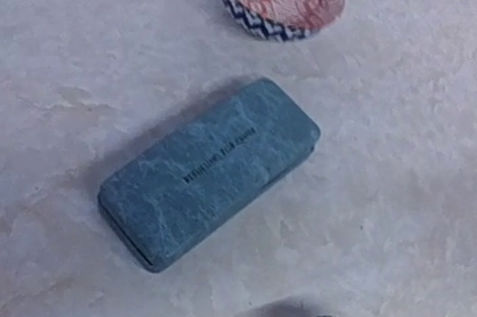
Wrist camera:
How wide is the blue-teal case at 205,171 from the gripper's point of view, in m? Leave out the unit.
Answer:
0.068
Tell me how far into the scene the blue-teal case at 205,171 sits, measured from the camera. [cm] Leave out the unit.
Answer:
30.1
